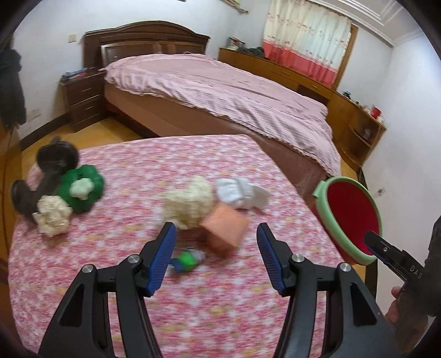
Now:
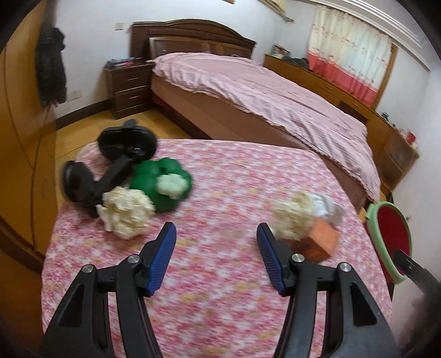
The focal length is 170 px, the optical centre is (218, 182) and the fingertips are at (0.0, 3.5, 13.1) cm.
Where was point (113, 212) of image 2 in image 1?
[41, 216]
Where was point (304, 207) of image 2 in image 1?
[187, 193]
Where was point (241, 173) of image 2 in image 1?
[152, 168]
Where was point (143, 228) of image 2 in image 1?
[61, 227]
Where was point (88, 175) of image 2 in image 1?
[27, 190]
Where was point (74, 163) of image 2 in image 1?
[19, 181]
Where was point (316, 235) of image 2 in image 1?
[212, 222]
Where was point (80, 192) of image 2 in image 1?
[21, 204]
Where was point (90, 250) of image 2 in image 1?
[34, 251]
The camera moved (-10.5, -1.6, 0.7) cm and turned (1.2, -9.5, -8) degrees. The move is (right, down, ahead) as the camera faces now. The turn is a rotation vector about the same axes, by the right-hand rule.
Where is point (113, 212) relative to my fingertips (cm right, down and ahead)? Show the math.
In image 1: (41, 216)
Lens distortion: too large to triangulate
Depth ≈ 16.2 cm
Right of the camera ≈ -11.8 cm
Down from the camera ≈ 3.4 cm
Offset = (right, down, depth) - fingertips = (-11.8, 3.4, 16.2) - (0.0, 3.5, 13.1) = (-11.8, -0.1, 3.1) cm
Would the fingertips close on that exact spot? no
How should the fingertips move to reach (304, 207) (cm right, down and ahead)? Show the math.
In image 1: (187, 193)
Lens distortion: too large to triangulate
Depth ≈ 17.7 cm
Right of the camera ≈ 9.9 cm
Down from the camera ≈ 2.9 cm
Offset = (right, down, depth) - fingertips = (9.9, 2.9, 17.7) - (0.0, 3.5, 13.1) = (9.9, -0.6, 4.6) cm
Would the fingertips close on that exact spot? no
